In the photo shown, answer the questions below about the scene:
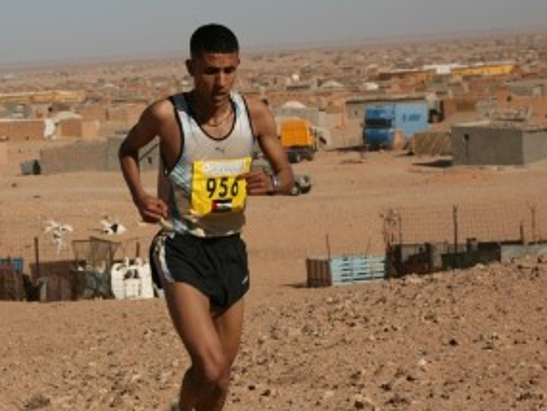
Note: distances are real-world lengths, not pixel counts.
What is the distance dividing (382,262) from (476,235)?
32.0 feet

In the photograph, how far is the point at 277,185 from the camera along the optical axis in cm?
592

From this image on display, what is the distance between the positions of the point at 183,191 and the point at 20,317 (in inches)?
597

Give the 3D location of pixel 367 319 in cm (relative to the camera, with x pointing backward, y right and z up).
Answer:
(-1113, 75, -91)

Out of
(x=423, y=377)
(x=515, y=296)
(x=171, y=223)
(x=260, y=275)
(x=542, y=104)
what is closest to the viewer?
(x=171, y=223)

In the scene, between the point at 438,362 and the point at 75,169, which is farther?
the point at 75,169

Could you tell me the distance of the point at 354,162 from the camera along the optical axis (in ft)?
172

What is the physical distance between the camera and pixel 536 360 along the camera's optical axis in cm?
892

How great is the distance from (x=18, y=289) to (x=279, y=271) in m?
5.65

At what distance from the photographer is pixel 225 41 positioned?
5773mm

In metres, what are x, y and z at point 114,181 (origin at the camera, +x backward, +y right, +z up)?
(-47.49, -5.49, 0.83)

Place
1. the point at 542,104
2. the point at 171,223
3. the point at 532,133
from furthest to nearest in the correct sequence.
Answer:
the point at 542,104
the point at 532,133
the point at 171,223

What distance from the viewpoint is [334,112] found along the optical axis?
244 feet

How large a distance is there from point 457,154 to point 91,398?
39437 millimetres

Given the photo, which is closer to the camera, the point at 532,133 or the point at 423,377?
the point at 423,377

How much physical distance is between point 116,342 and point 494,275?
347 cm

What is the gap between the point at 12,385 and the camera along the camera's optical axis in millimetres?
10054

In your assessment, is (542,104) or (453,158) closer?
(453,158)

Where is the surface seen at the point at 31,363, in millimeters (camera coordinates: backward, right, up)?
(-11487, -2028, -1331)

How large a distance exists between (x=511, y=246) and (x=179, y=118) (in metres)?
16.2

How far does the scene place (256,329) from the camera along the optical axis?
11.9 m

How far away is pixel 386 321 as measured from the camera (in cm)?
1080

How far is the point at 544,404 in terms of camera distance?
7667 mm
